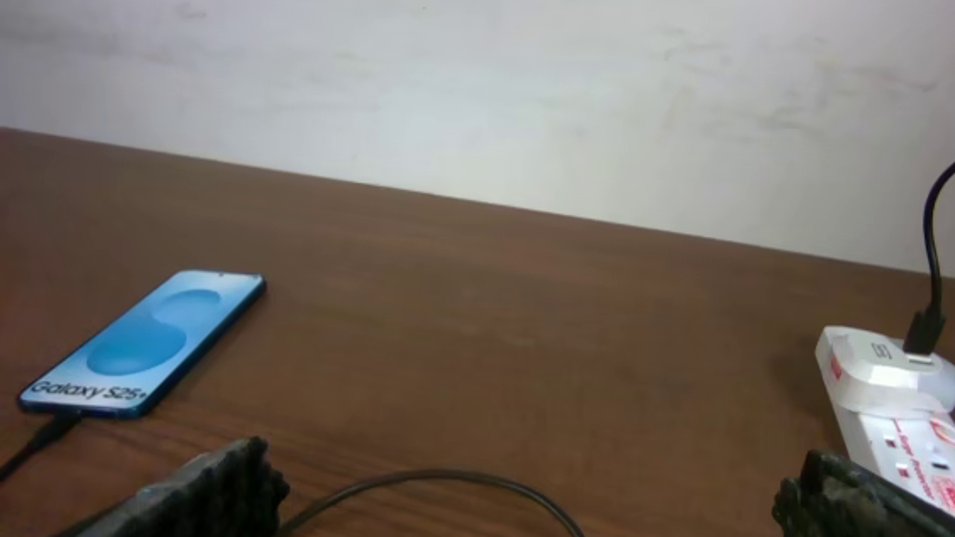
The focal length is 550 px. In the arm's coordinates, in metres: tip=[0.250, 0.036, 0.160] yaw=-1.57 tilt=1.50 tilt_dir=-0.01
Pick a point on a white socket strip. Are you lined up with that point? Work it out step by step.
White socket strip: at (913, 451)
Where the gripper would land if lowered straight down: below the image
Error right in the image ≈ 0.225 m
Error up in the image ≈ 0.159 m
Image right, in the arm's axes = (cos(yaw), sin(yaw)) = (cos(-1.57), sin(-1.57)) = (0.001, -1.000)
Image up, in the arm's axes = (-sin(yaw), cos(yaw)) = (1.000, 0.001)
Move = error right * image right + error up * image up = 0.225 * (0.001, -1.000) + 0.159 * (1.000, 0.001) = (0.159, -0.225) m
Target = tip + move = (0.250, 0.036) + (0.159, -0.225) = (0.409, -0.189) m
Distance to move = sqrt(0.159^2 + (-0.225)^2) = 0.276 m
Lined up (within 0.02 m)? 0.276 >= 0.02, so no
